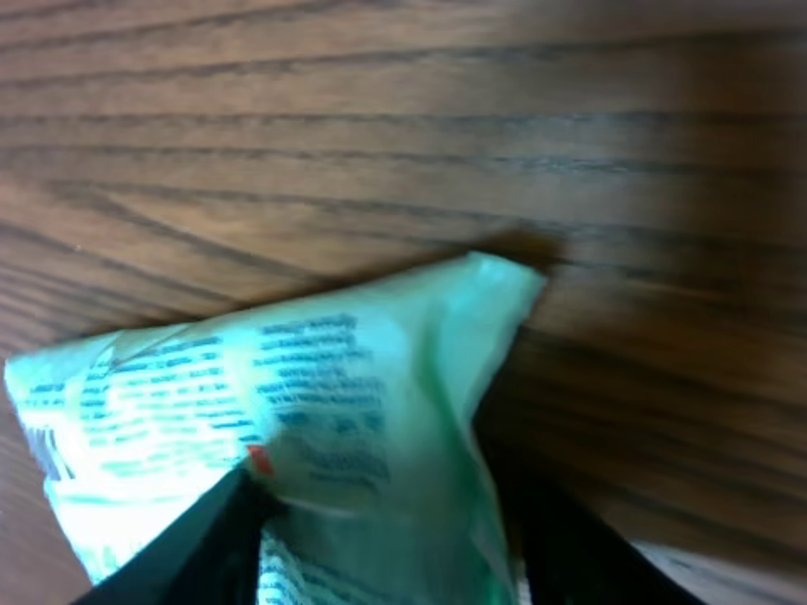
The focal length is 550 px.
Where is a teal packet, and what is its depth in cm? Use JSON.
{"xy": [320, 387], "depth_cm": 8.3}
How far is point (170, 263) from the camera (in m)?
0.113
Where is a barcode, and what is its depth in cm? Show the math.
Position in the image: (39, 436)
Edge pixels: (36, 427), (59, 479)
Size in the image = √((59 − 36)² + (479 − 427)²) = 57 px
Physical size ≈ 1.2 cm
Distance = focal length × physical size ÷ size in the image = 550 × 1.2 ÷ 57 = 11.6 cm
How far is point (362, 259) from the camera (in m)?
0.095
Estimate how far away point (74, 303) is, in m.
0.130
